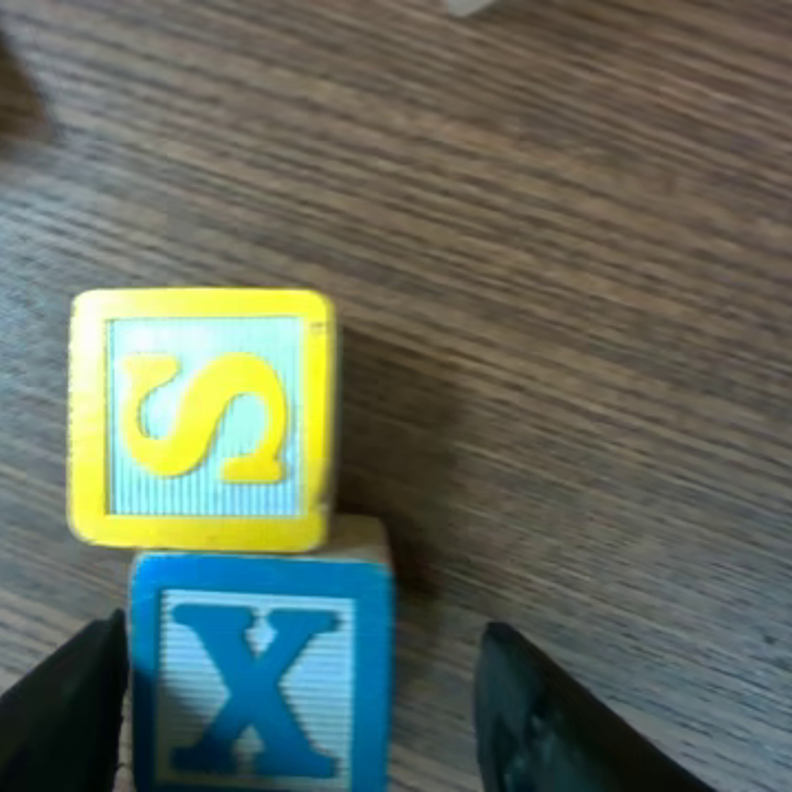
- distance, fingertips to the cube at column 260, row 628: 0.7 in.
